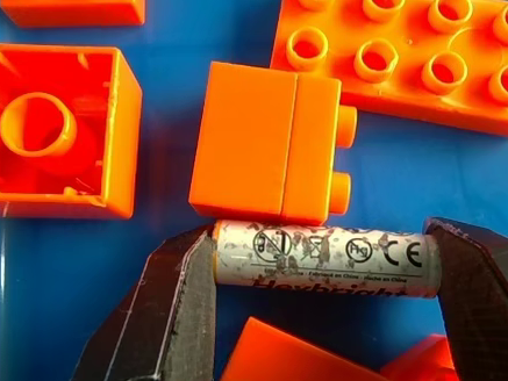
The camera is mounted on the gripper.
(1) What is the distance between the camera and the battery near <324, 259>? Round it. Spell it out.
Solution: Four inches
(2) Actual length of the battery near <324, 259>, please. Round it. Spell it out.
Solution: Two inches
